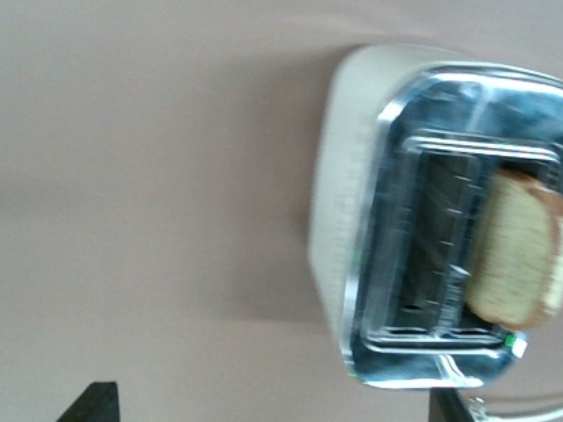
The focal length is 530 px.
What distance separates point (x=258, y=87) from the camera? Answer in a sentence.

Point (x=258, y=87) sits about 48.2 cm away.

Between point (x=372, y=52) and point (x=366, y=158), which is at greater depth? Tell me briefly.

Point (x=372, y=52).

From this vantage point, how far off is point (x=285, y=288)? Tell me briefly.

Approximately 56.3 cm.

